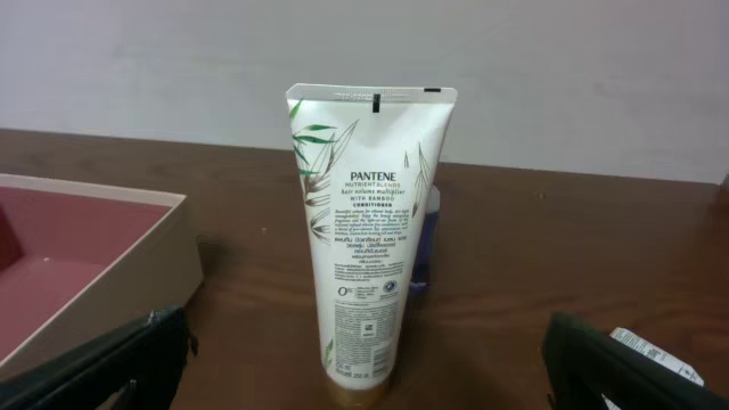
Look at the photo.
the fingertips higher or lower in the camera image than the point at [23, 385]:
higher
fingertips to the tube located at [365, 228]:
9.1 centimeters
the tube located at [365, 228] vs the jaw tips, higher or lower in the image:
higher
